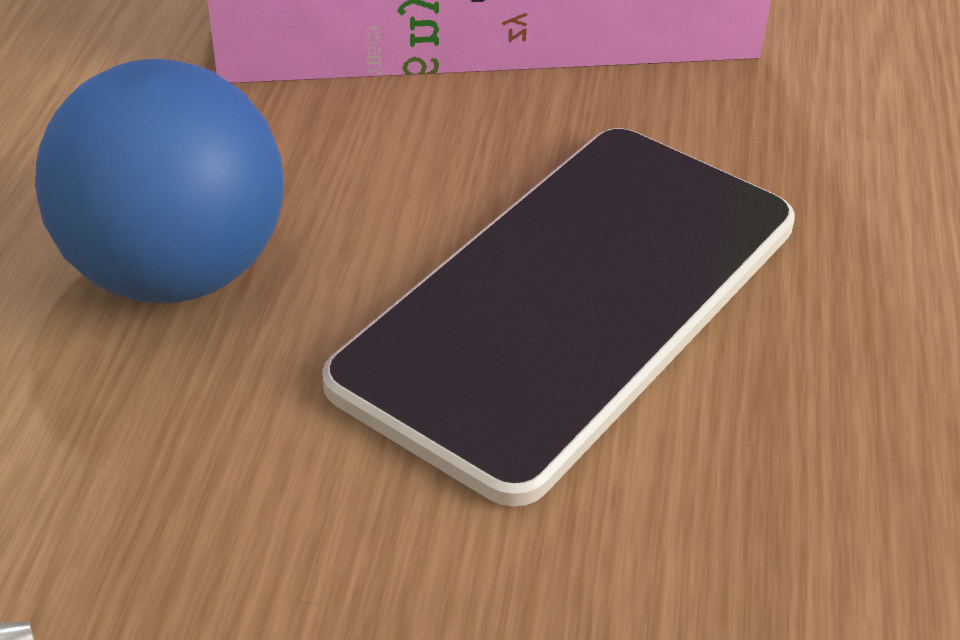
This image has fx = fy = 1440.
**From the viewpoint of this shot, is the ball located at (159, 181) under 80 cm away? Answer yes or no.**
Yes.

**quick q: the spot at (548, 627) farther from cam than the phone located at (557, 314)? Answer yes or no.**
No.

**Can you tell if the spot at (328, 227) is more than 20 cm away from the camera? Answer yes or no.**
Yes.

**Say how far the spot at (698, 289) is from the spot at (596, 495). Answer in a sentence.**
My estimate is 7.6 cm.

